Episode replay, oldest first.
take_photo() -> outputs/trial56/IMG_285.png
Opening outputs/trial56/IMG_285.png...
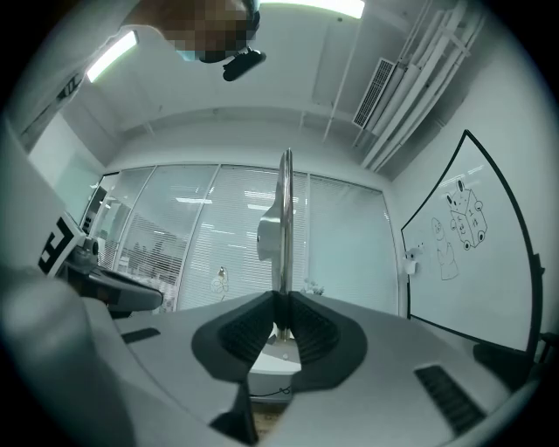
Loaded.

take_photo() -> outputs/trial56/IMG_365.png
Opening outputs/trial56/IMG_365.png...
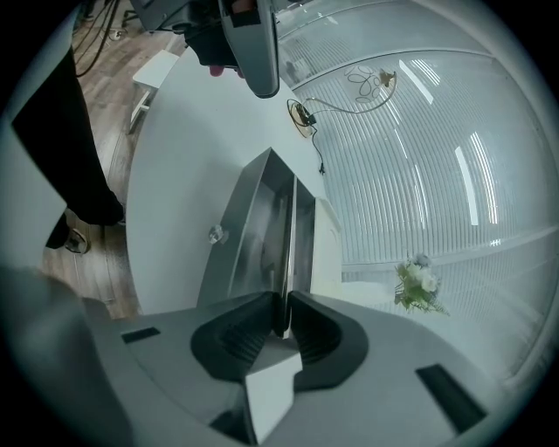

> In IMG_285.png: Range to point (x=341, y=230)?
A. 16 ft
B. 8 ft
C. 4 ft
C. 4 ft
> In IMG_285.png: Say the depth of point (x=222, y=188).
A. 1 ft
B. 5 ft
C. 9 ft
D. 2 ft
B. 5 ft
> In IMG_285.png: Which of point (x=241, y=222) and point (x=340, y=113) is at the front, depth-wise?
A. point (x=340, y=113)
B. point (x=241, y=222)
B. point (x=241, y=222)
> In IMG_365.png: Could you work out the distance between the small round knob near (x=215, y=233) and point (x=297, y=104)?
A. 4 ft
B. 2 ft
B. 2 ft
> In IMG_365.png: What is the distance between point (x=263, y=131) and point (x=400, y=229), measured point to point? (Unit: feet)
2 ft
